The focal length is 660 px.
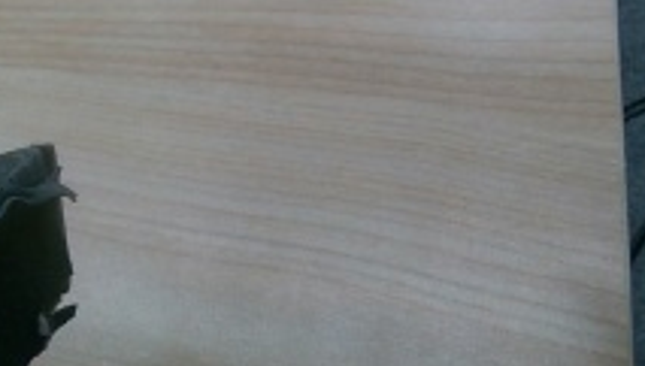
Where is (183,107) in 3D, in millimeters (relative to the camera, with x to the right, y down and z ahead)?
(-30, -16, 138)

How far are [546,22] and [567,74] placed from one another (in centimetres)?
1.5

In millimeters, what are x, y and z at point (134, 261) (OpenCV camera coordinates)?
(-35, 14, 121)

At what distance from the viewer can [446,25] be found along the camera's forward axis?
14.3cm

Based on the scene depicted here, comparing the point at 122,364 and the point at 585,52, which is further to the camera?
the point at 585,52

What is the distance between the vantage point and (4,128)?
139 millimetres

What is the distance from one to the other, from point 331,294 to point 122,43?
78 millimetres

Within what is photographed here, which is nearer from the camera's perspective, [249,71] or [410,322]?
[410,322]

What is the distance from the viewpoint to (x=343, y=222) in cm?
12.2

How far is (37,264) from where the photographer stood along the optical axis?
0.08 m

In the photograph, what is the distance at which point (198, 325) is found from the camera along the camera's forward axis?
114 mm

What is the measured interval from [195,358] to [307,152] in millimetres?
44

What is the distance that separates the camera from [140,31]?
0.15 meters

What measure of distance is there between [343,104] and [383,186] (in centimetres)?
2.1

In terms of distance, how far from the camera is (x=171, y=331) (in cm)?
11.4

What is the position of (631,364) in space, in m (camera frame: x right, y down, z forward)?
(0.048, 0.028, 0.106)

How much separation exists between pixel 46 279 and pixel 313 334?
0.05 metres

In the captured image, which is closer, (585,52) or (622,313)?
(622,313)

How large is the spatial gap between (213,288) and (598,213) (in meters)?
0.07

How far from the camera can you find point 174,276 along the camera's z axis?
11.9cm

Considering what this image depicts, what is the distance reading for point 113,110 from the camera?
0.14 meters
